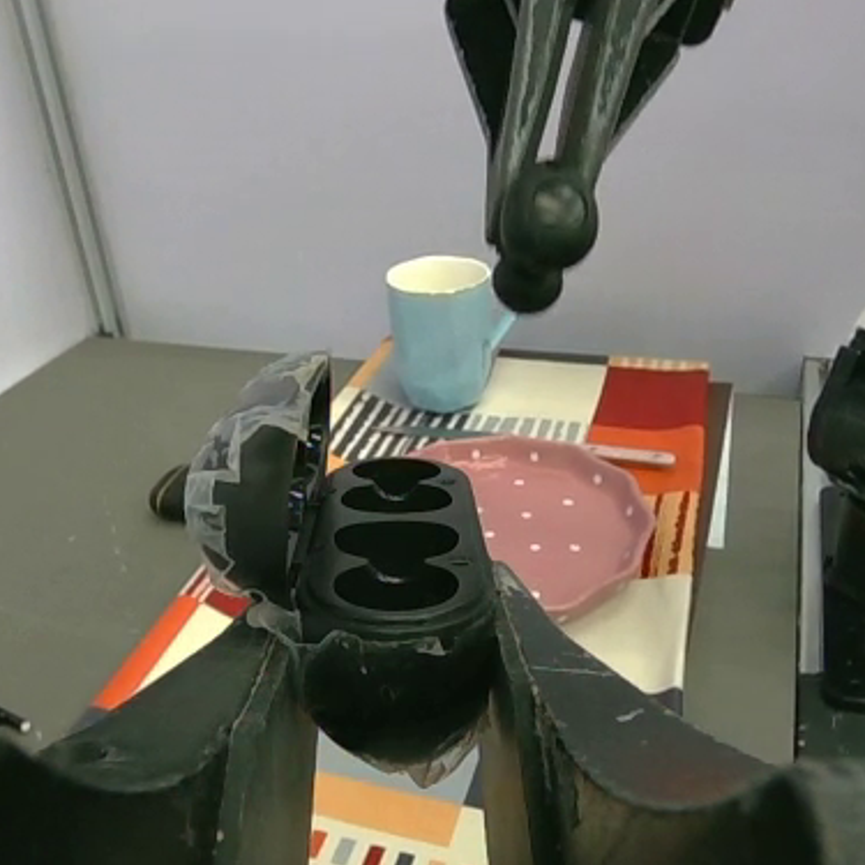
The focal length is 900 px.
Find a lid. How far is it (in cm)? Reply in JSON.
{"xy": [259, 467], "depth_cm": 11.8}
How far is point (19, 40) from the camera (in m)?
0.862
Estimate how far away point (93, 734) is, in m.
0.076
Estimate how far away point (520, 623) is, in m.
0.110
